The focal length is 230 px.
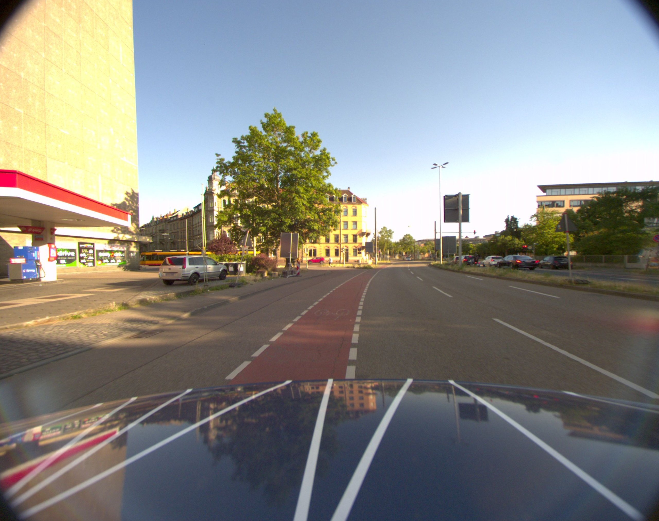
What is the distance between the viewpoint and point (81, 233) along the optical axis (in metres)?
22.2

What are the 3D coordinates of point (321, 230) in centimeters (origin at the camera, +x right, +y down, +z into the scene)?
(-95, -328, 2603)

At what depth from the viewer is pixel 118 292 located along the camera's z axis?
11075 millimetres

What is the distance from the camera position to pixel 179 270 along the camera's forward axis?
11.5 m

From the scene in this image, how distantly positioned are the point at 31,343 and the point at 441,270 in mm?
25110

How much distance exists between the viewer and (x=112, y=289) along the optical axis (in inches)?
465

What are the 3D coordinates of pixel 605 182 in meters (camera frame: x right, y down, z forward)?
(79.20, -22.23, 67.15)

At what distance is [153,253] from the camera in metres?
51.5

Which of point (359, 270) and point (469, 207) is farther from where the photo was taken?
point (359, 270)

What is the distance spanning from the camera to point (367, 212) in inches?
2441

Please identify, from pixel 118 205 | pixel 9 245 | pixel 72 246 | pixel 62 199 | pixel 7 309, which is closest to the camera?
pixel 7 309

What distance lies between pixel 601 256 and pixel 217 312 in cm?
3877

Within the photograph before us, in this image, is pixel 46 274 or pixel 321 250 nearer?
pixel 46 274

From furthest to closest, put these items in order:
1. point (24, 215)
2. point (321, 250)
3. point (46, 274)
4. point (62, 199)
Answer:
1. point (321, 250)
2. point (46, 274)
3. point (24, 215)
4. point (62, 199)

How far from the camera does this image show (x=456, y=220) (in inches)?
902

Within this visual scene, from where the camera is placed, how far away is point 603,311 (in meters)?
6.18

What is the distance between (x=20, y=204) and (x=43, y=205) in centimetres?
55

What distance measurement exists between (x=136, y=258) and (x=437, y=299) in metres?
34.3

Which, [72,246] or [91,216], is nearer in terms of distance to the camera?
[91,216]

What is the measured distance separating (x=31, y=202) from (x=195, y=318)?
27.4ft

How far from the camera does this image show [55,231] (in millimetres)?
13888

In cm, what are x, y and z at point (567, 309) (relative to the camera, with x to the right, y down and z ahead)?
(669, 137, 658)

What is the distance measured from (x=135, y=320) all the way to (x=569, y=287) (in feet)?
50.2
